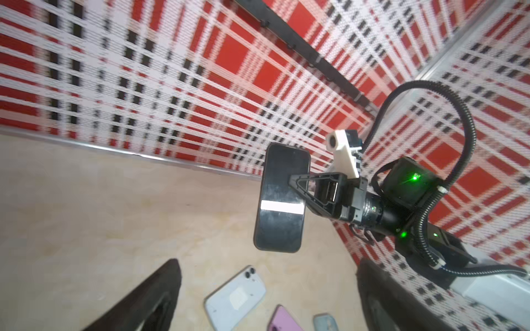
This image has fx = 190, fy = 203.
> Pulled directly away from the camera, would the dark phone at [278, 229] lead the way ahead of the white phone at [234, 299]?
No.
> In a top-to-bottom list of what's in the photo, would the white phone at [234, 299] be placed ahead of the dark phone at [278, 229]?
No.
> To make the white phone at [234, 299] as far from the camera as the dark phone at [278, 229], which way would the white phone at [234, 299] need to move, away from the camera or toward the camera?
Toward the camera.
